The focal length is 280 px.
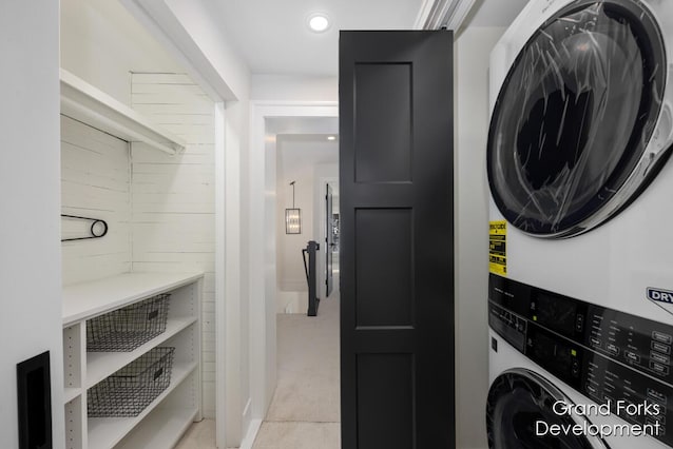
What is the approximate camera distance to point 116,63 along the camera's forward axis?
1.93 meters

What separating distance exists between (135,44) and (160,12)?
1.01 m

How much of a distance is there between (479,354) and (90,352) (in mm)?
1811

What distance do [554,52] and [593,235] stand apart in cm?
44

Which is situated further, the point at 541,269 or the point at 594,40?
the point at 541,269

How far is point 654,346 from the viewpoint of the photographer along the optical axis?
1.53ft

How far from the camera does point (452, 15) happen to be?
41.7 inches

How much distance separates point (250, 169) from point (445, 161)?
1.41m

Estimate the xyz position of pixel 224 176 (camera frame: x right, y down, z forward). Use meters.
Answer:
(-0.71, -0.30, 1.79)

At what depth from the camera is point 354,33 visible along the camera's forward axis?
1.14 m

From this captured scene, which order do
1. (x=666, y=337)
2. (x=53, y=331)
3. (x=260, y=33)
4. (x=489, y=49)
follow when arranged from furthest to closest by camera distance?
1. (x=260, y=33)
2. (x=489, y=49)
3. (x=53, y=331)
4. (x=666, y=337)

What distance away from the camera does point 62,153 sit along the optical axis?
5.05ft

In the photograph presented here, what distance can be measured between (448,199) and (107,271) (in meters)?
2.09

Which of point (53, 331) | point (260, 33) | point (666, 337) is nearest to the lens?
point (666, 337)

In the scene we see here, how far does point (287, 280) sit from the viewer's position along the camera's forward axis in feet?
18.0

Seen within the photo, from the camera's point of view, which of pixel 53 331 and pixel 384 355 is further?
pixel 384 355

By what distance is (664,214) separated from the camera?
46cm

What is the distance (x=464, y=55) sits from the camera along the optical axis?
1098 millimetres

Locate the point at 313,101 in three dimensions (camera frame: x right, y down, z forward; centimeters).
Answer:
(-16, -88, 203)

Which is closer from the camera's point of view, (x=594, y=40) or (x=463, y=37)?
(x=594, y=40)

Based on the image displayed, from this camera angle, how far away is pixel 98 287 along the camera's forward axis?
1532 mm

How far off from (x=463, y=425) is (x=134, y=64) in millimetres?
2865

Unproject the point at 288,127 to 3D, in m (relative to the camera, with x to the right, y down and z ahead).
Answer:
(-0.38, -0.78, 2.28)
